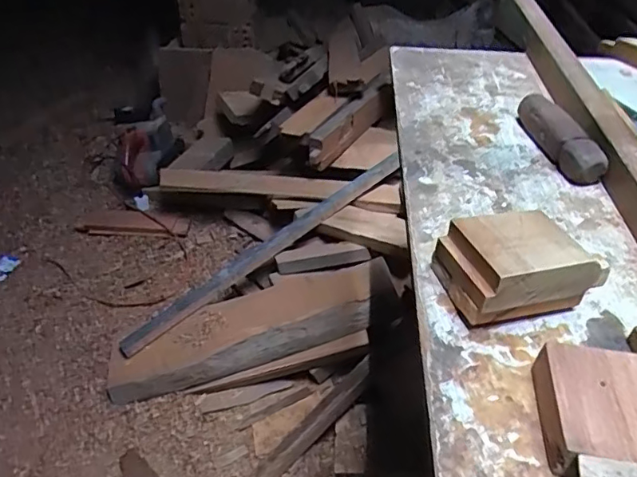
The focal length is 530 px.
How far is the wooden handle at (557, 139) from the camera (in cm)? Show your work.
Opposite edges: (524, 96), (598, 181)
Real size ≈ 14.1 cm
Size in the image = √((598 - 524)² + (181 - 96)²) = 113 px
Distance from the camera = focal length · real size / size in the image = 530 · 14.1 / 113 = 66.1 cm
